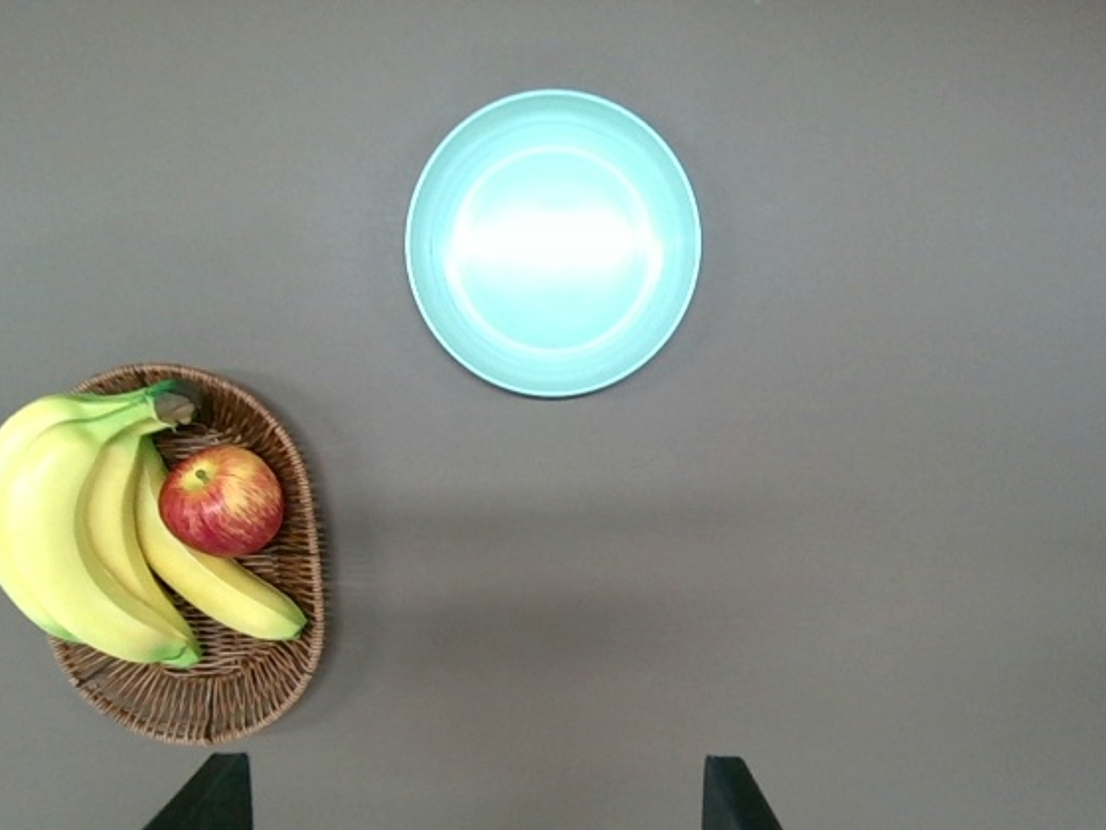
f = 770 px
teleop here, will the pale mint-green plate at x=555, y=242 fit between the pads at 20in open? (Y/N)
Y

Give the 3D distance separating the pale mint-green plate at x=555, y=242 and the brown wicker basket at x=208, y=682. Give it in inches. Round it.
About 16in, straight-line.

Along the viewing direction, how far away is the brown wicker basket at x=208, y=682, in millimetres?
It's roughly 575mm from the lens.

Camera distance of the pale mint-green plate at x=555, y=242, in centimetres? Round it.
53cm or so.

